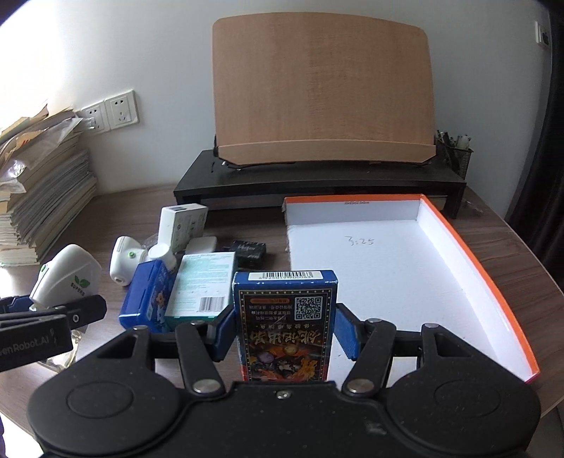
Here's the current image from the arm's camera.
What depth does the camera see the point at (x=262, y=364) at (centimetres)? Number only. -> 14
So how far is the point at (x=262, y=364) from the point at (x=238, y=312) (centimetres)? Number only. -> 4
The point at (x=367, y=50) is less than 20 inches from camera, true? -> yes
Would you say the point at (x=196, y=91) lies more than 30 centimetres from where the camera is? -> yes
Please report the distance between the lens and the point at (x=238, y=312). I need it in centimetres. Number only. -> 13
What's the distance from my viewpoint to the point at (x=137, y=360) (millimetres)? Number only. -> 66
